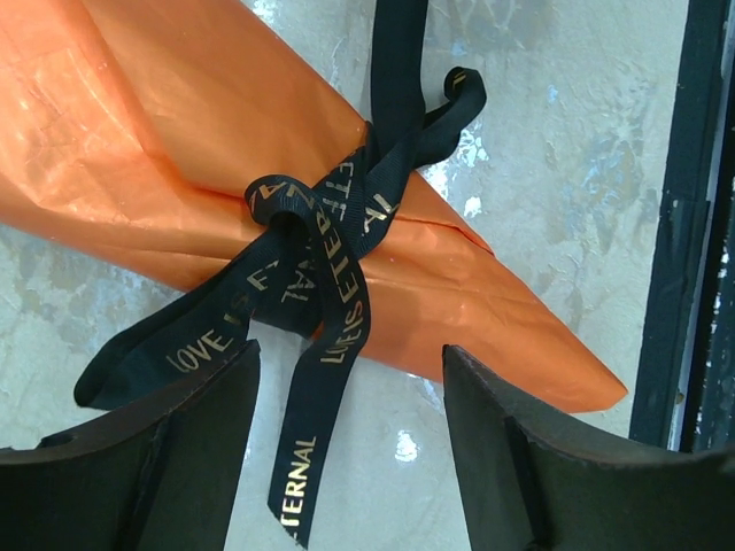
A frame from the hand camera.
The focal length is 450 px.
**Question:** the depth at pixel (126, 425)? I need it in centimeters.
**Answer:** About 8.0 centimeters.

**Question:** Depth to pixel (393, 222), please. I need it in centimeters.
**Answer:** About 17.2 centimeters.

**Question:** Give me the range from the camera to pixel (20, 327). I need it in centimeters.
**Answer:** About 20.2 centimeters.

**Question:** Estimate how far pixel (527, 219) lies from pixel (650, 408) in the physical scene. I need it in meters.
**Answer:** About 0.134 meters.

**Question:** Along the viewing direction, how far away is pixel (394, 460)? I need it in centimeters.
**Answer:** About 23.5 centimeters.

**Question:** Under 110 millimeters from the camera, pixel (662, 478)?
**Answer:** Yes.

